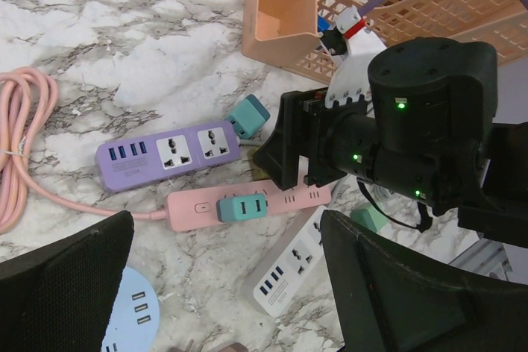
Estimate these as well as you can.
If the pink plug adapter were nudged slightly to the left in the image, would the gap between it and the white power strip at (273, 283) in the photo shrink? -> no
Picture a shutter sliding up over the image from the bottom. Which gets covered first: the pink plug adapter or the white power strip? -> the white power strip
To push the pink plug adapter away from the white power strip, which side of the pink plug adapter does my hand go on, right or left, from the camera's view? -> right
